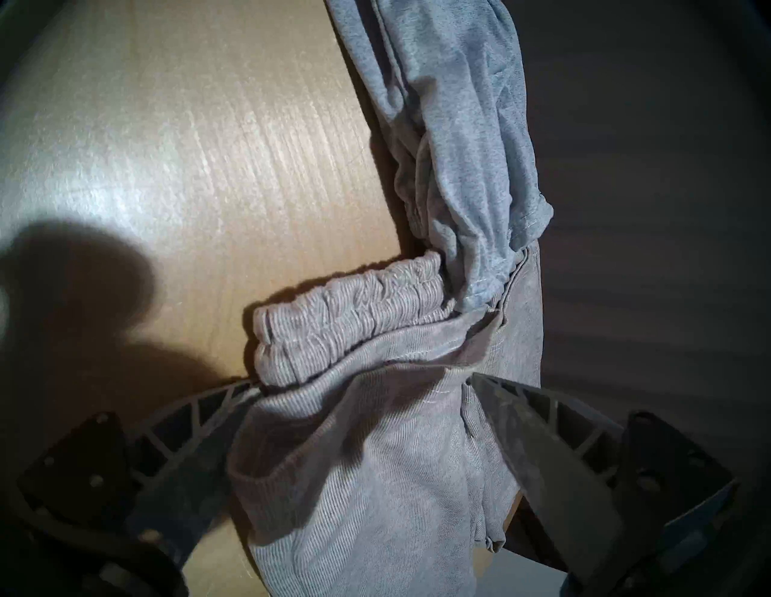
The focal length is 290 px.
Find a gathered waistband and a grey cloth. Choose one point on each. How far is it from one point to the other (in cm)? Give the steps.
Gathered waistband: pixel (306, 334), depth ~ 10.6 cm
Grey cloth: pixel (437, 63), depth ~ 12.4 cm
Gap in the image plane ~ 13.4 cm
Depth gap = 12.4 - 10.6 = 1.8 cm
Distance = sqrt(gap in the image plane**2 + depth gap**2) = sqrt(13.4**2 + 1.8**2) = 13.5 cm
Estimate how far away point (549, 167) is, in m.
0.774
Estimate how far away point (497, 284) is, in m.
0.169
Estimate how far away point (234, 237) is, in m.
0.101
